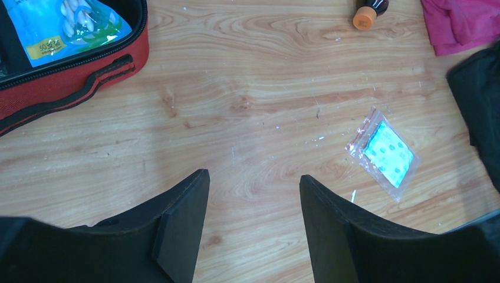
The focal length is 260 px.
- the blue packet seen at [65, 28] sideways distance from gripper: 7.0 in left
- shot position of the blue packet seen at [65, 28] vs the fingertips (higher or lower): Higher
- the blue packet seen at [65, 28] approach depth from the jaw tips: 5.8 in
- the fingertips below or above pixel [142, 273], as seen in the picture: Above
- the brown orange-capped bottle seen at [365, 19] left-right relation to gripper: Right
